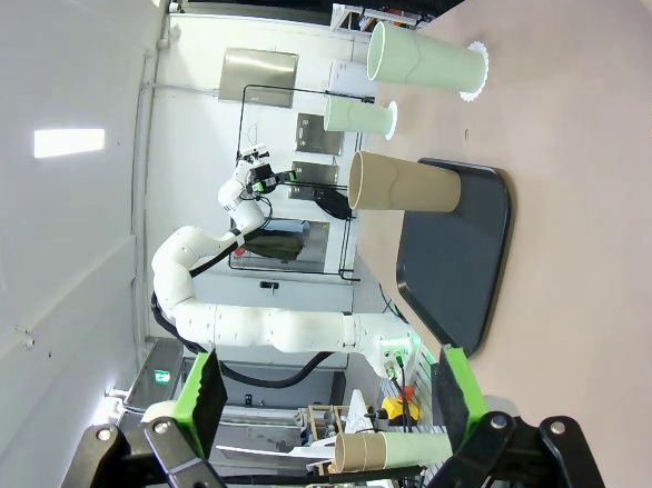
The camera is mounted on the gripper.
<question>Let me know the depth of the spot at pixel 238,148. Give it in metres.</question>
<answer>4.16 meters.</answer>
<question>farther from camera: the spot at pixel 235,359 than the spot at pixel 89,382?</question>
<answer>Yes.</answer>
<question>How far does the spot at pixel 494,117 sit from the spot at pixel 235,359 in metres?</question>
<answer>4.51 meters.</answer>
